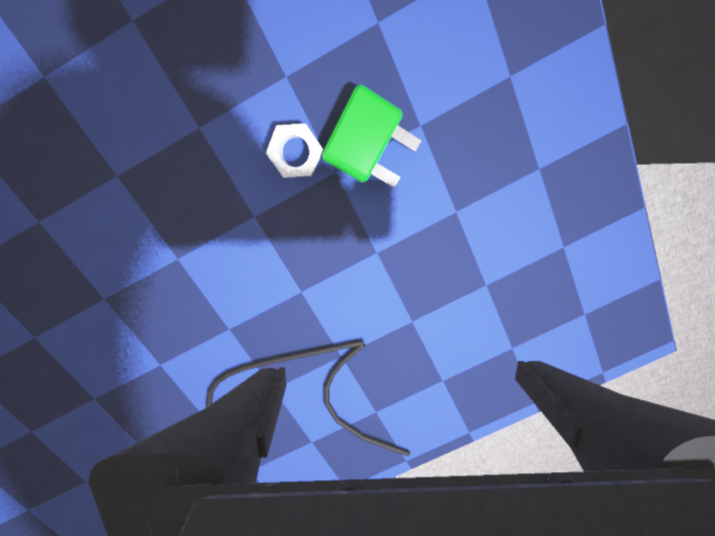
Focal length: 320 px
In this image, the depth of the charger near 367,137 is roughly 16.5 centimetres.
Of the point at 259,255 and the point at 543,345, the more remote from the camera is the point at 543,345.
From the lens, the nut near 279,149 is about 16.9 centimetres away.
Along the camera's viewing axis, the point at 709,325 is 133.8 centimetres out.
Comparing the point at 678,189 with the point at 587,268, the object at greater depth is the point at 678,189.
